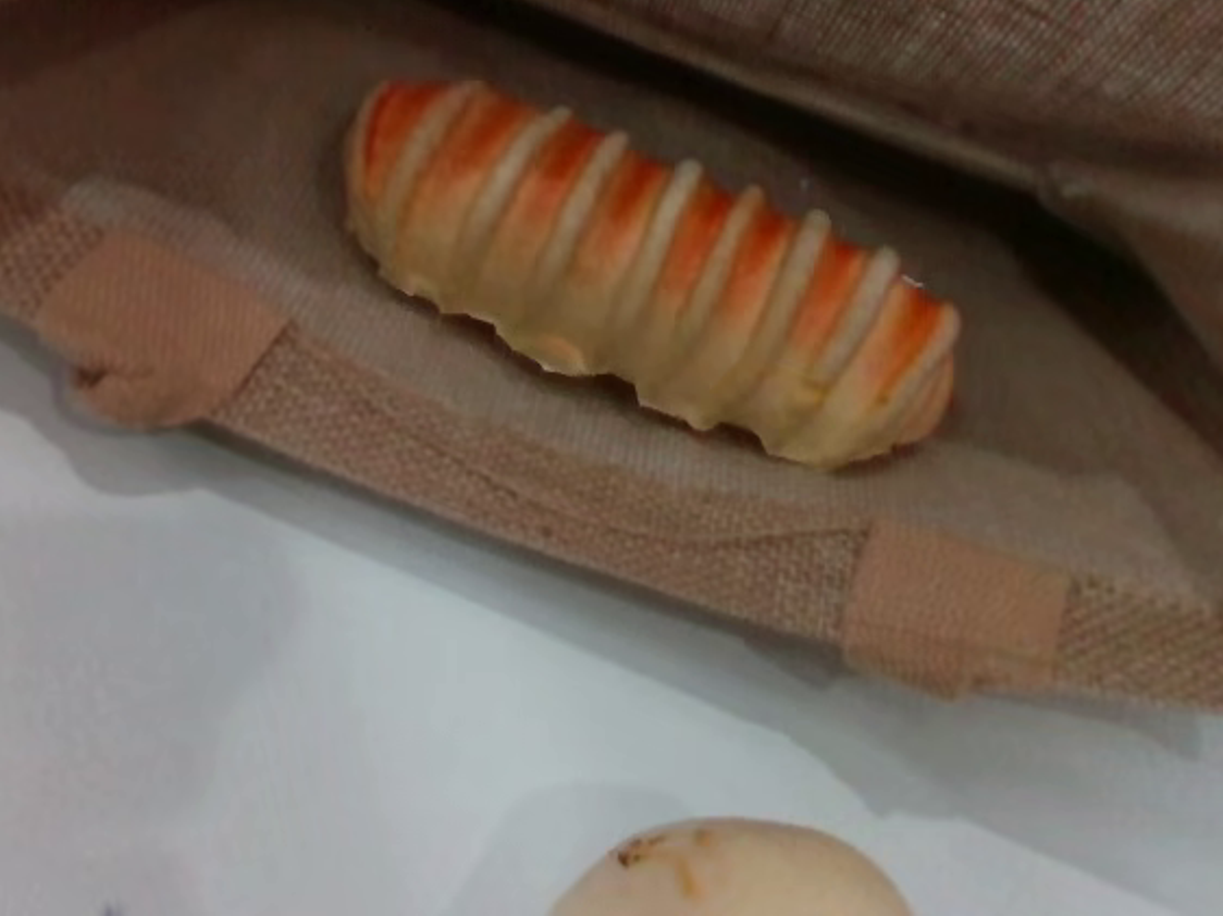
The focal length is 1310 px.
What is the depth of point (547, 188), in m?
0.28
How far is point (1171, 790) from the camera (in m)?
0.28
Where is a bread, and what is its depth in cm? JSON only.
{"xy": [606, 257], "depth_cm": 27.2}
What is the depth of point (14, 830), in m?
0.20
